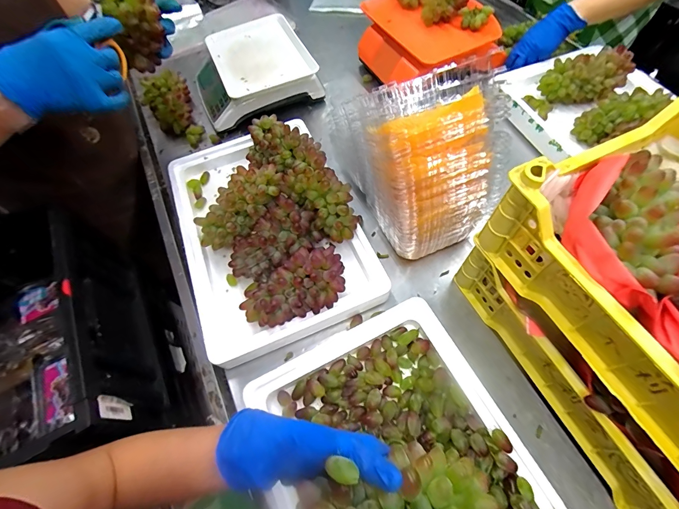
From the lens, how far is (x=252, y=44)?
0.777m

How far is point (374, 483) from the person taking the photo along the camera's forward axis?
229 millimetres

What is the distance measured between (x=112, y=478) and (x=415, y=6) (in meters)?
0.989

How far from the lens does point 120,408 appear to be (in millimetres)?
419

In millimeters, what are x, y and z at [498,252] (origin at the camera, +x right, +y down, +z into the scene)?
(211, -2, 431)

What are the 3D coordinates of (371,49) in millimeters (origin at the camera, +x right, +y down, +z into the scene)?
(76, -488, 771)

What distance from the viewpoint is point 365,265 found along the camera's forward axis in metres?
0.566

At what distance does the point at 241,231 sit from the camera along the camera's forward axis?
571mm

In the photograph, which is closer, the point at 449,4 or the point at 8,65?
the point at 8,65

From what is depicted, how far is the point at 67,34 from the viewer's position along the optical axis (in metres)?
0.347

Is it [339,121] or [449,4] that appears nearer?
[339,121]

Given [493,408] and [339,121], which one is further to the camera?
[339,121]

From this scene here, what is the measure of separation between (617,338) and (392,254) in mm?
342

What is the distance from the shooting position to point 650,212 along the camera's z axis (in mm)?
307

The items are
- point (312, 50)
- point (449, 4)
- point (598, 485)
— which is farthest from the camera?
point (312, 50)

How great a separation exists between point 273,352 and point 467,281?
1.118ft

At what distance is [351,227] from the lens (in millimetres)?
547

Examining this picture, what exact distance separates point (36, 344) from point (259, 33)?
80.1cm

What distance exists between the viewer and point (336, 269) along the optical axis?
1.590 feet

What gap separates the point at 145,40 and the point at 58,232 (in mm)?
343

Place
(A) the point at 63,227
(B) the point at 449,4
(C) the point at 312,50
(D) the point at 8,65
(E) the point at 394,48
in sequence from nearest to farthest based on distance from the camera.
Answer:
(D) the point at 8,65 → (A) the point at 63,227 → (B) the point at 449,4 → (E) the point at 394,48 → (C) the point at 312,50

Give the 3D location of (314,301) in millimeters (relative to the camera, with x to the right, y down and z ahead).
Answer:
(-38, 71, 491)

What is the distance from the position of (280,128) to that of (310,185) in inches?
6.34
